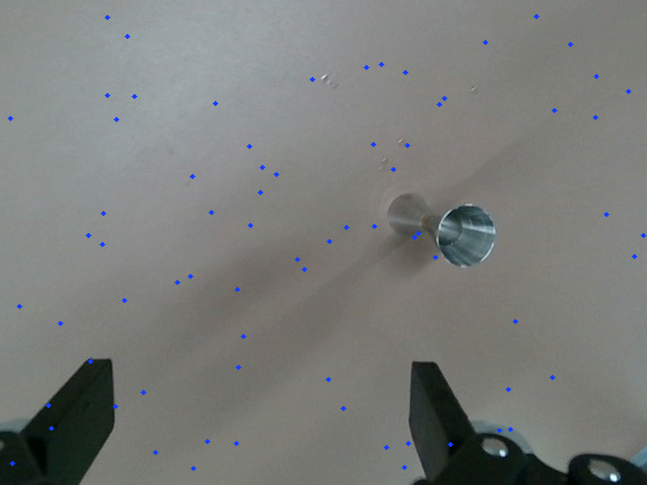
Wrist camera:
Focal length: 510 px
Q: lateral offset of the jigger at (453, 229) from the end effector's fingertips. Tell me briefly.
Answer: About 13.2 cm to the right.
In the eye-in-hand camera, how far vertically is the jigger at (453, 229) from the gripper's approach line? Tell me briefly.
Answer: Jog 0.4 cm up.
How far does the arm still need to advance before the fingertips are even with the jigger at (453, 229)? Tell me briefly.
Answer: Around 22.7 cm forward.
